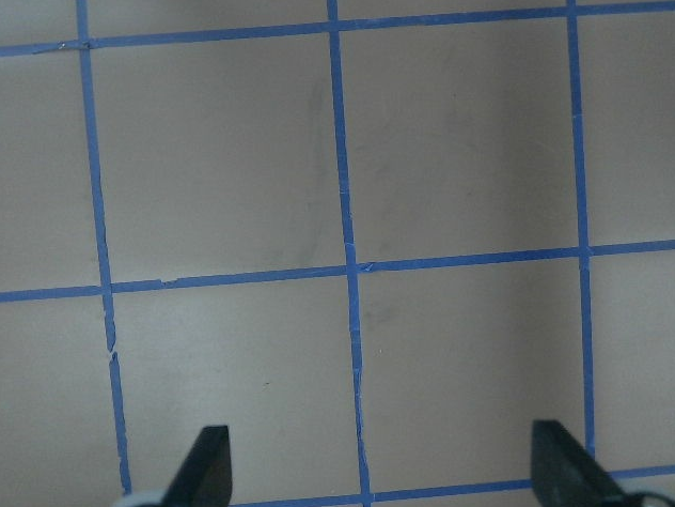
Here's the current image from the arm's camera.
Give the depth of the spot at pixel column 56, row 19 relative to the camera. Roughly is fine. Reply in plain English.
It's 48 centimetres away.
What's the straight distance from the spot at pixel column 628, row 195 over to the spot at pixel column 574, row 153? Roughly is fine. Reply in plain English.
That's roughly 7 centimetres.
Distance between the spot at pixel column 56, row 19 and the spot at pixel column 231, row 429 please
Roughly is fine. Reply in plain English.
Roughly 44 centimetres in a straight line.
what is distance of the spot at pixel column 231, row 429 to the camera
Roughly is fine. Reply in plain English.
I'd estimate 50 centimetres.
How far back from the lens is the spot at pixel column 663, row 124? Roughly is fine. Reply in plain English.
It's 50 centimetres away.
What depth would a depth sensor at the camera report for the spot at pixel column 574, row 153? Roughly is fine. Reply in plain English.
Roughly 50 centimetres.
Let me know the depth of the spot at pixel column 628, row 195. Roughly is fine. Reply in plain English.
Approximately 50 centimetres.
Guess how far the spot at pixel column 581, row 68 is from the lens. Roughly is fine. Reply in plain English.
49 centimetres, roughly.
